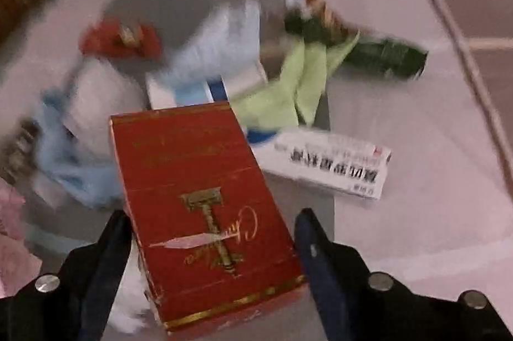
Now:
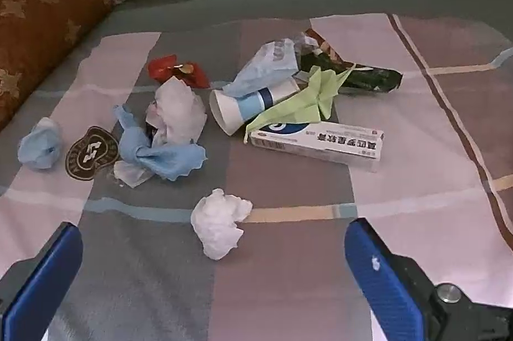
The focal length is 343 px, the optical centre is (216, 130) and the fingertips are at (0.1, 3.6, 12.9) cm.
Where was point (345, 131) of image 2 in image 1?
[333, 147]
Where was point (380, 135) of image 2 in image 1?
[386, 156]
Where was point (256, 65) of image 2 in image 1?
[203, 45]
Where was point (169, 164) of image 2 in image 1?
[85, 188]
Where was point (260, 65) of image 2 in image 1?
[208, 45]
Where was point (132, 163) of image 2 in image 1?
[51, 179]
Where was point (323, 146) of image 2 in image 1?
[296, 172]
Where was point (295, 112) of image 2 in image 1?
[259, 115]
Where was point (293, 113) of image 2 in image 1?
[257, 116]
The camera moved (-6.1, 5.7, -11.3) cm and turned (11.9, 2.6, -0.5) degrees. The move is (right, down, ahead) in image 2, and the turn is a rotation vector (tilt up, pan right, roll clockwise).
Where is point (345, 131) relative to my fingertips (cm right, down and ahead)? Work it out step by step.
In image 1: (333, 147)
Lens distortion: small
Corrected for the turn = (333, 147) rotated by (-11.9, -2.6, 0.5) degrees = (319, 220)
Shift in y = 220 - 131 = 89 px
Pixels from centre = 220 - 130 = 90 px
Depth = (focal length * move down - pixels from centre * move ahead) / shift = (343 * 5.7 - 90 * (-11.3)) / 89 = (1955.1 - (-1017)) / 89 = 2972.1 / 89 = 33.4 cm
Right of the camera: about 13.2 cm
Down from the camera: about 0.1 cm
From the fingertips = (right, down, depth) - fingertips = (13.2, 0.1, 33.4) - (0.1, 3.6, 12.9) = (13.1, -3.5, 20.5) cm
Between the fingers? no
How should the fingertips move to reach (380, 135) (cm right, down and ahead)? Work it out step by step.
In image 1: (386, 156)
Lens distortion: large, but it has little effect on this depth
Corrected for the turn = (386, 156) rotated by (-11.9, -2.6, 0.5) degrees = (373, 230)
Shift in y = 230 - 135 = 95 px
Pixels from centre = 230 - 130 = 100 px
Depth = (focal length * move down - pixels from centre * move ahead) / shift = (343 * 5.7 - 100 * (-11.3)) / 95 = (1955.1 - (-1130)) / 95 = 3085.1 / 95 = 32.5 cm
Right of the camera: about 17.0 cm
Down from the camera: about 0.5 cm
From the fingertips = (right, down, depth) - fingertips = (17.0, 0.5, 32.5) - (0.1, 3.6, 12.9) = (16.9, -3.1, 19.6) cm
Between the fingers? no
